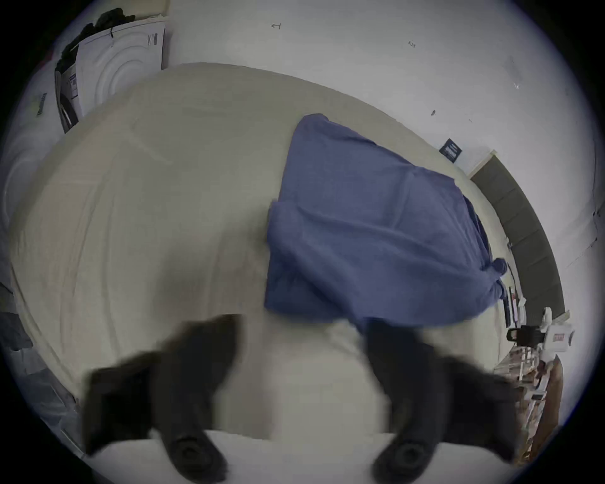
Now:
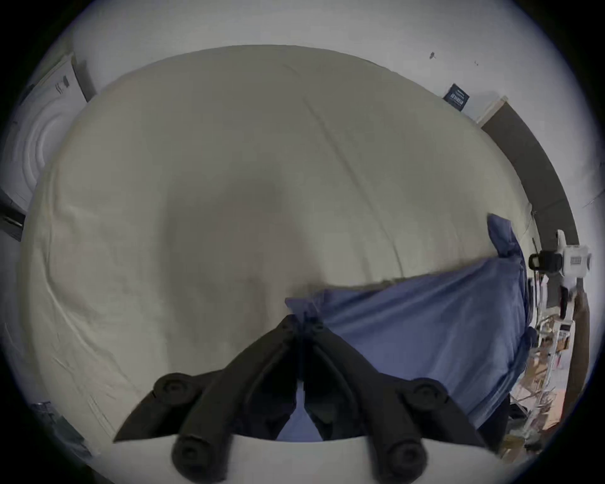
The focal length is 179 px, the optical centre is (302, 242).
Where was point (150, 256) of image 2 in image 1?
[260, 139]
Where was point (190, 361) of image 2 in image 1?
[270, 178]
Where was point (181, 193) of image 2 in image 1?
[280, 128]
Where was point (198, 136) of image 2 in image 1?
[287, 114]
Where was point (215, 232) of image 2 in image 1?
[298, 143]
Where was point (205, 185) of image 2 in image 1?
[293, 130]
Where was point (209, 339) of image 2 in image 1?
[287, 172]
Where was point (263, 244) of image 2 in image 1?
[320, 154]
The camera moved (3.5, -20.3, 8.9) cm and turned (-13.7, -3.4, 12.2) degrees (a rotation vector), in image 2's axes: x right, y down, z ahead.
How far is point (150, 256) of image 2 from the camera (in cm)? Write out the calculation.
Same point in image 1: (260, 139)
Lens distortion: too large to triangulate
Depth by eye ≈ 11.0 cm
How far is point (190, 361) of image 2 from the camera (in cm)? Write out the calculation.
Same point in image 1: (270, 178)
Lens distortion: too large to triangulate
Depth by eye ≈ 9.5 cm
